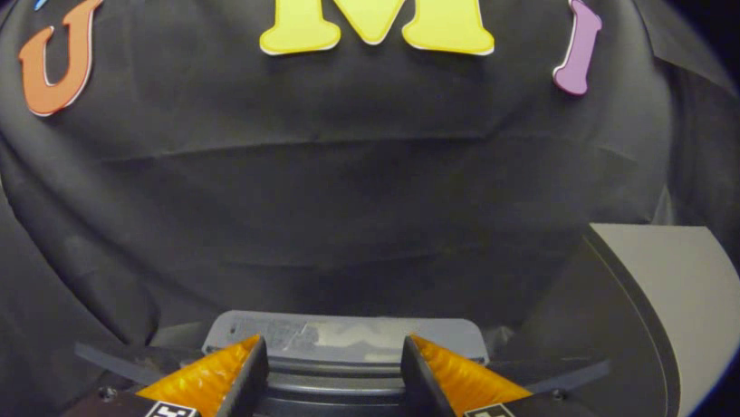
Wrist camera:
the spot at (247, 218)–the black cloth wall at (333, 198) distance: 17.1cm
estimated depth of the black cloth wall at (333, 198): 51.1cm
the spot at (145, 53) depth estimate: 29.1cm
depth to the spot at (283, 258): 58.2cm
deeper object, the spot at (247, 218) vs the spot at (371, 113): the spot at (247, 218)
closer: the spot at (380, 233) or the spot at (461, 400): the spot at (461, 400)
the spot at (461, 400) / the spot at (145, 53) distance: 57.9cm
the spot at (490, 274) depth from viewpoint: 66.5cm
